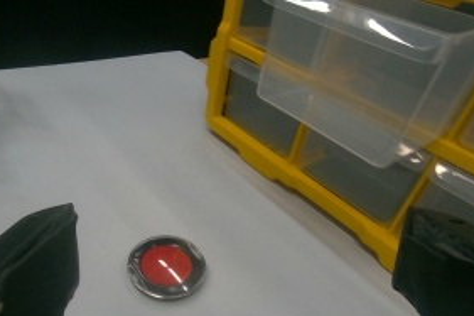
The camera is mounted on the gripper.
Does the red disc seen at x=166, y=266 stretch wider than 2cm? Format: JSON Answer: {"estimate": true}
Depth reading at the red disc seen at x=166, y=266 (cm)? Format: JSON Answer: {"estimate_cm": 29}
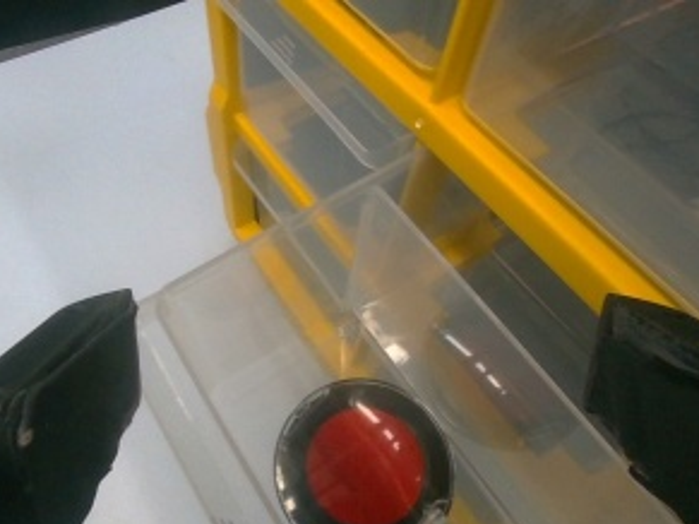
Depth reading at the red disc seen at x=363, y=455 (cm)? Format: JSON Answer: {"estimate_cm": 18}
